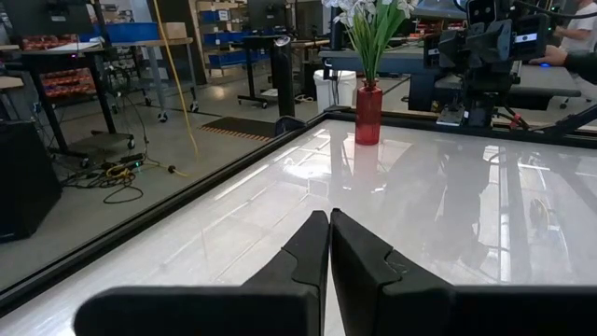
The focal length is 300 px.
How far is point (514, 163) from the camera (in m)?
0.53
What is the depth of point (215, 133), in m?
3.37
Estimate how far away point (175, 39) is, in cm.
375.1
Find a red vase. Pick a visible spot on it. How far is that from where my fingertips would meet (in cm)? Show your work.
Where the fingertips would meet: pixel (329, 223), depth ≈ 11.0 cm
Red vase: pixel (369, 96), depth ≈ 59.9 cm
Forward = object depth - fingertip depth = 59.9 - 11.0 = 48.9 cm
Right of the fingertips ≈ 12.6 cm
Down from the fingertips ≈ -16.6 cm
Straight-line distance = √(forward² + right² + down²) = √(48.9² + 12.6² + (-16.6)²) = 53.2 cm
